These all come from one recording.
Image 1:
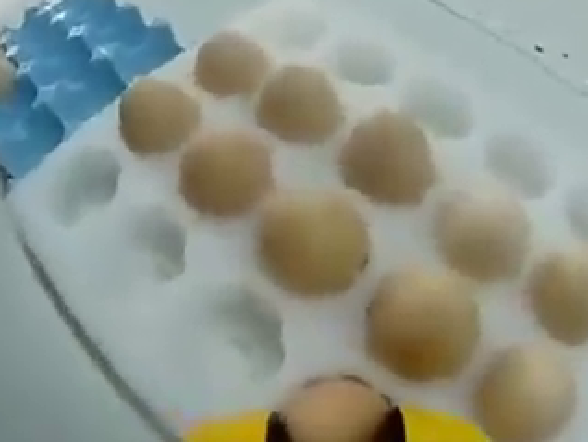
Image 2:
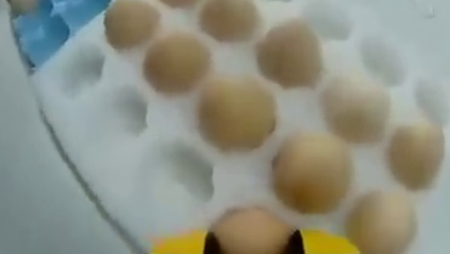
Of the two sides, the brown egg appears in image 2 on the right.
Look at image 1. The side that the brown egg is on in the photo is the right.
